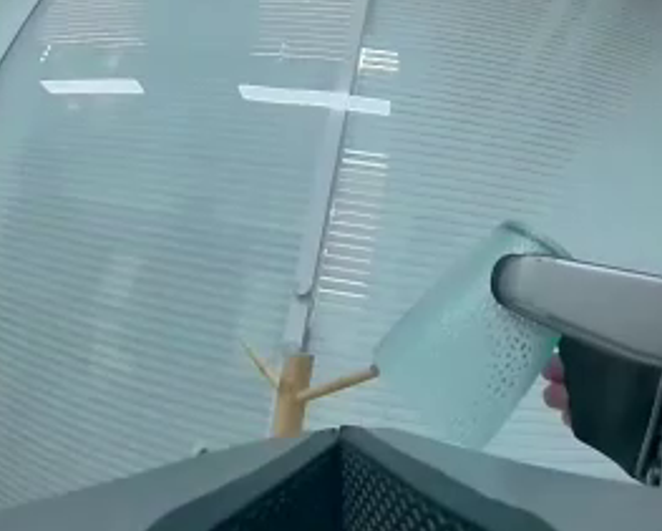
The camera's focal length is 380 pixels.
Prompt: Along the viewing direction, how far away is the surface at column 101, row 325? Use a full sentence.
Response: The camera sees the surface at column 101, row 325 at a depth of 69.0 centimeters.

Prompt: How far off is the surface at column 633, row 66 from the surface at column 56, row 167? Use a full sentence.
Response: As the crow flies, the surface at column 56, row 167 to the surface at column 633, row 66 is 144.4 centimeters.

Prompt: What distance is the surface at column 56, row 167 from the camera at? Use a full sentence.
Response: Seen from the camera, the surface at column 56, row 167 lies at a depth of 77.3 centimeters.

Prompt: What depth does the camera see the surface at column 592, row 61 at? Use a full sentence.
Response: The surface at column 592, row 61 sits 73.8 centimeters from the camera.

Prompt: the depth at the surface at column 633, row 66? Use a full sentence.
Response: The depth of the surface at column 633, row 66 is 72.9 centimeters.

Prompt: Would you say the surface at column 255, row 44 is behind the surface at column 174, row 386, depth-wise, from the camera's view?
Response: Yes.

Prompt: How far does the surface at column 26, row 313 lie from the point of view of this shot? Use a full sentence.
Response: The camera is separated from the surface at column 26, row 313 by 70.7 centimeters.

